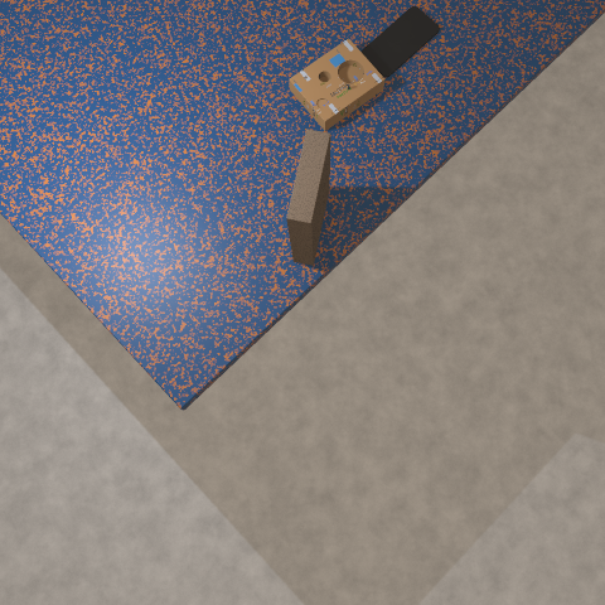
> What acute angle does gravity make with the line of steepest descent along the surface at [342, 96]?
~90°.
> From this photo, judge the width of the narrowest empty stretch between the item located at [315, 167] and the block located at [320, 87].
~11.7 centimetres.
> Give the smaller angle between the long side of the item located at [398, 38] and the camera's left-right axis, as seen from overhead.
~44°.
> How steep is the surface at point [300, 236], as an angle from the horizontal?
~90°.
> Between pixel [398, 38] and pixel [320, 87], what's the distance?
~20.2 centimetres.
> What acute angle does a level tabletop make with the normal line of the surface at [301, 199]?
~90°.
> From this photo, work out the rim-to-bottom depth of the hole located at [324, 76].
~1.9 centimetres.
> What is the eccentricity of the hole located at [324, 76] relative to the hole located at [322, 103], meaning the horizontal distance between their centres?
~5.7 centimetres.
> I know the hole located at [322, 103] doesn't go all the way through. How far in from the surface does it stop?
~0.3 centimetres.
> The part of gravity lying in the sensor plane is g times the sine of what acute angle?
~13°.
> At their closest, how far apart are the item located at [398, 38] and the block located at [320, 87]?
~0.9 centimetres.
